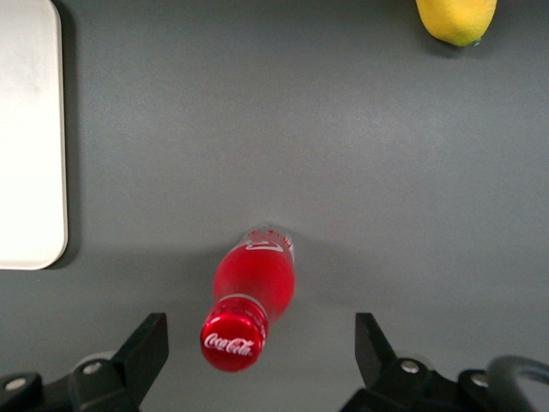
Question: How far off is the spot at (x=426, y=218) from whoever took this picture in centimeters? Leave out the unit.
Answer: 30.8

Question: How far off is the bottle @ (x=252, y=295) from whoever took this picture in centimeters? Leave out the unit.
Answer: 16.1

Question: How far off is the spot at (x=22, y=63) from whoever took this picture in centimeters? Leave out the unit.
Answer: 30.7

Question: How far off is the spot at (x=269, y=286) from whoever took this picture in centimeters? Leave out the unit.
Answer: 18.1

